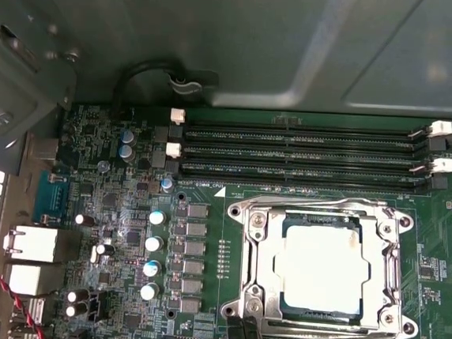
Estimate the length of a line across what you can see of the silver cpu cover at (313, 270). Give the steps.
True size ≈ 8.3 cm
Edges: (242, 269), (400, 273)
Size in pixels = √((400 − 242)² + (273 − 269)²) = 158 px
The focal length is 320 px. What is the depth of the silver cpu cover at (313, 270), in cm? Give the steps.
Depth = focal length × true size ÷ size in pixels = 320 × 8.3 ÷ 158 = 16.8 cm
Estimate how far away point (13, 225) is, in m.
0.163
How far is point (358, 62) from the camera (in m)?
0.142
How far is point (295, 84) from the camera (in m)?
0.168
